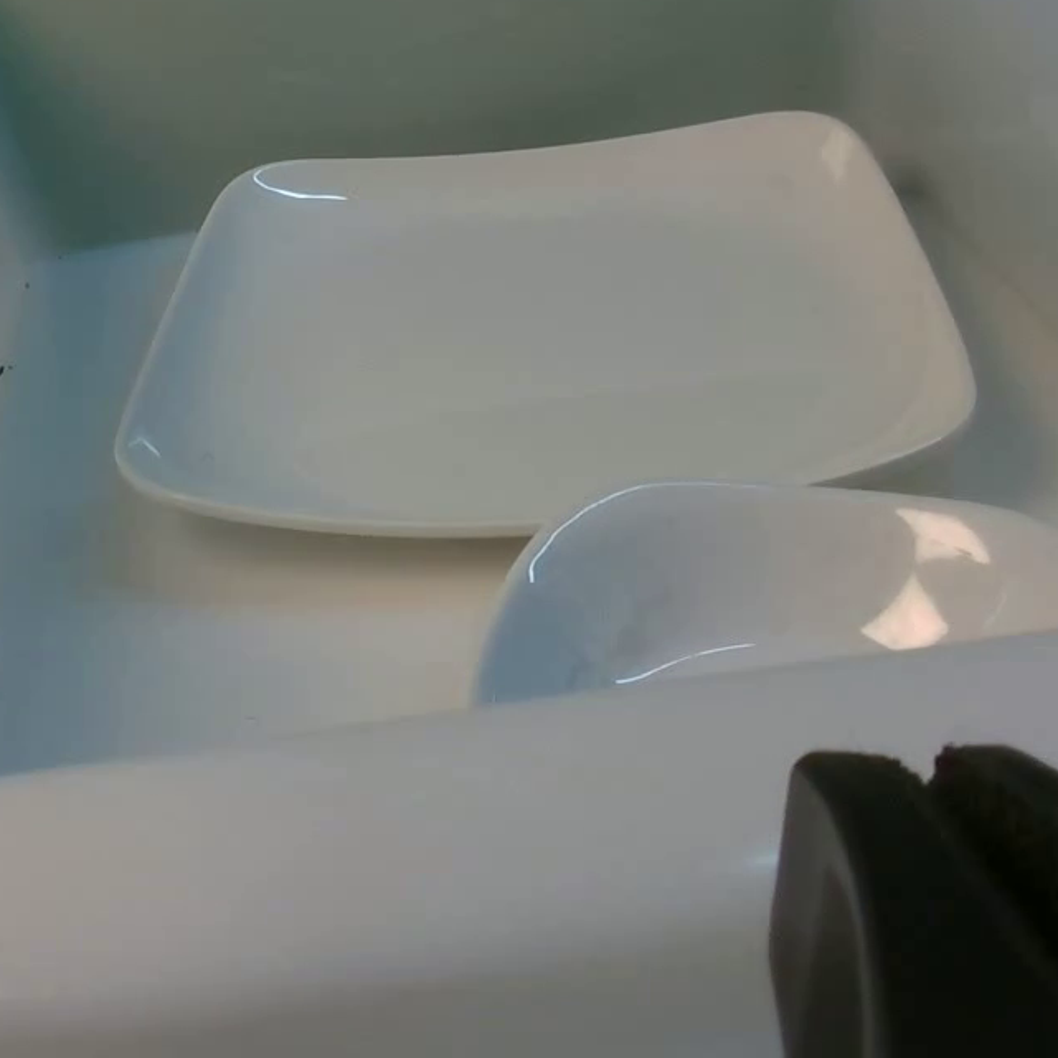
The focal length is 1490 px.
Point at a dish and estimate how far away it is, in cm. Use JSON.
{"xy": [784, 573], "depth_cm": 35.5}
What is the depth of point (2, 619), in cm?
40.2
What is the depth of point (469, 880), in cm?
13.7
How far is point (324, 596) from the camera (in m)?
0.39
